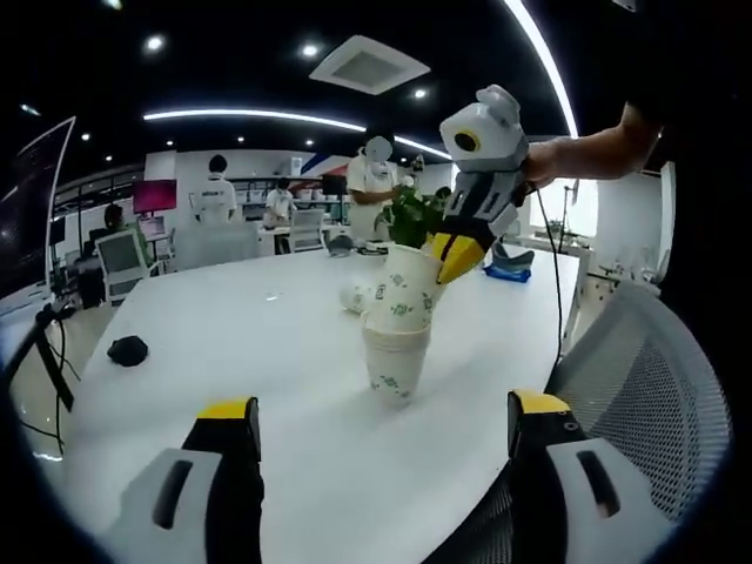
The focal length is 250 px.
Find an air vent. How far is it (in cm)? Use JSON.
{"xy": [361, 69], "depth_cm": 185.8}
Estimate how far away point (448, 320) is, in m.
0.493
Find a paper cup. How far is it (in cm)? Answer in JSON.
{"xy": [395, 355], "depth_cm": 22.7}
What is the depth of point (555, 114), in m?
2.703
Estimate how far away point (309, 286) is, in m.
0.701
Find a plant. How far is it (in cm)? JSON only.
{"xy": [414, 216], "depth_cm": 83.5}
